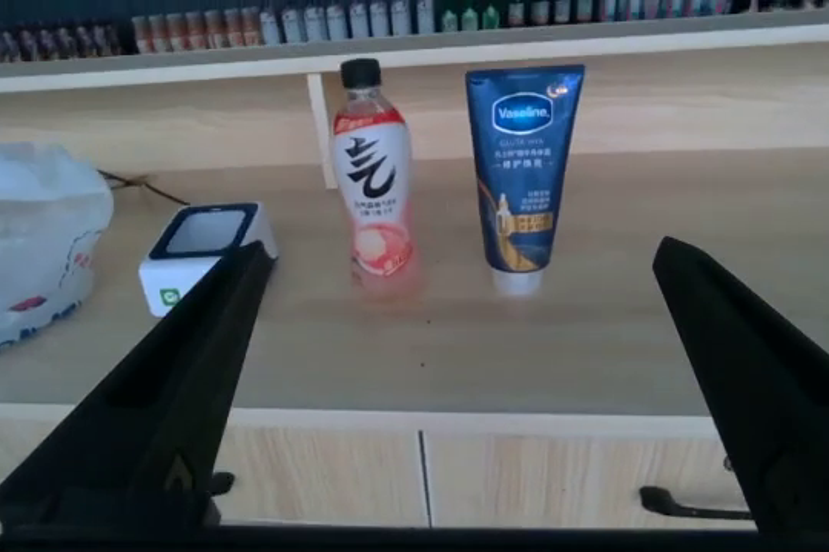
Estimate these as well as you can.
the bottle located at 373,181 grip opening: 5.5 cm.
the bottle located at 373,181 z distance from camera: 37.5 cm.
